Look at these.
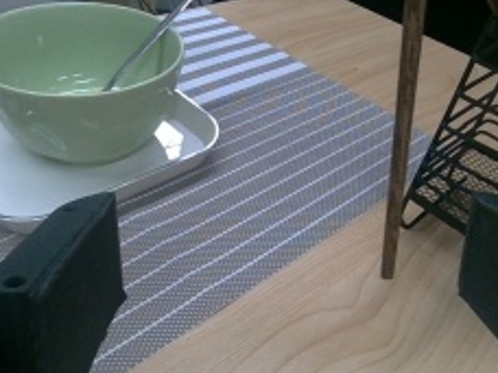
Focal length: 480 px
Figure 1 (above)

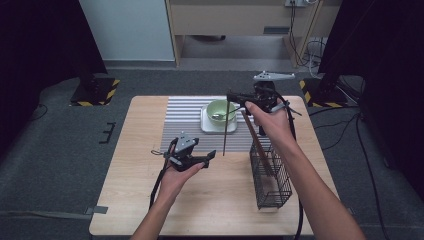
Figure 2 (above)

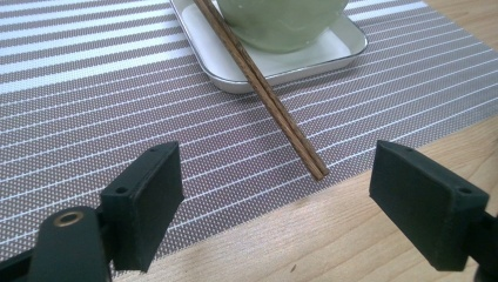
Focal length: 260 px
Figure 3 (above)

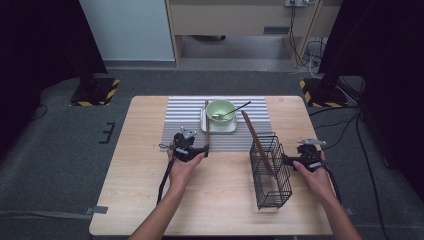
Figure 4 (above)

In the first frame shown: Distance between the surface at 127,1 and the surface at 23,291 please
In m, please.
approx. 1.765 m

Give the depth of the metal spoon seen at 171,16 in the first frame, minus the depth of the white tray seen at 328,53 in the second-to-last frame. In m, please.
0.071 m

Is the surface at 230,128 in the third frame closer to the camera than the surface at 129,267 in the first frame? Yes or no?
yes

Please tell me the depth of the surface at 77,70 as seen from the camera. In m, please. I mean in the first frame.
approx. 0.321 m

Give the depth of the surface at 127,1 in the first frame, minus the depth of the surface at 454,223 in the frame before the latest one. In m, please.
1.587 m

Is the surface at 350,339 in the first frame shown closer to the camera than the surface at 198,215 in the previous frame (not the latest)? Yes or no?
no

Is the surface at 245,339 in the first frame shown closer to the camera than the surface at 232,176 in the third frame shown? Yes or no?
no

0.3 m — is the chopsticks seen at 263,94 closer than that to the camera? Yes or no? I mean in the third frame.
yes

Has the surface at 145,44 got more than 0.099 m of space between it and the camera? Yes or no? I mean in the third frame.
yes

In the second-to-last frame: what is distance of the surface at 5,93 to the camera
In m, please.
approx. 0.185 m

